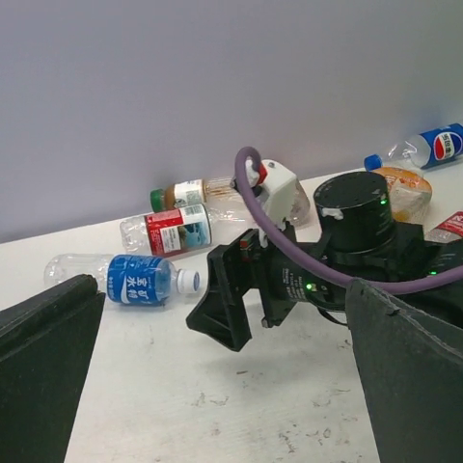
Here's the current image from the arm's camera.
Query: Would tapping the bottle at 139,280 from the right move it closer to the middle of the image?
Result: no
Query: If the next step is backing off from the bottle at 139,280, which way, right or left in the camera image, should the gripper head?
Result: right
